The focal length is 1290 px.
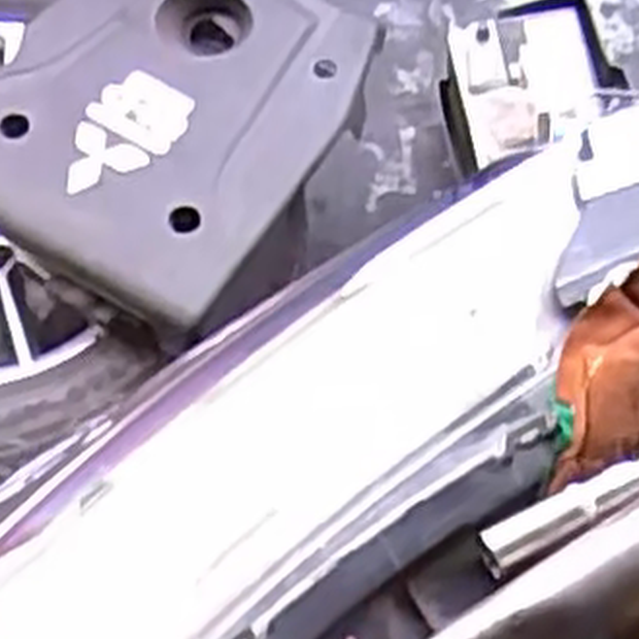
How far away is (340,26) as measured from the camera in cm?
150.6

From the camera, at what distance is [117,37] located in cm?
151.8

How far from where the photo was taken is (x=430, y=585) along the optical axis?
1.377 feet

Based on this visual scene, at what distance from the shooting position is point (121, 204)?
4.648 ft

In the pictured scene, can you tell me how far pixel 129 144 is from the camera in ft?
4.772

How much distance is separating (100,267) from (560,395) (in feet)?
3.403

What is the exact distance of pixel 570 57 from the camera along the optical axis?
5.290 ft

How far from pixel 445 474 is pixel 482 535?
2.4 cm

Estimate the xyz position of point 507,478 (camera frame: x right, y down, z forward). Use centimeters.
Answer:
(6.2, 5.3, 42.2)

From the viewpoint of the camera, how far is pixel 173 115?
58.19 inches

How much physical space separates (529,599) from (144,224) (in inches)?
41.99

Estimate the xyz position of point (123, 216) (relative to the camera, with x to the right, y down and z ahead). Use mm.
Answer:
(-209, -110, 1410)

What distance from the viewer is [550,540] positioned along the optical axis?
1.342 feet

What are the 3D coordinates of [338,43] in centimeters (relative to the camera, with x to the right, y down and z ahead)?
(2.3, -31.7, 149.6)

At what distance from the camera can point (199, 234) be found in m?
1.391
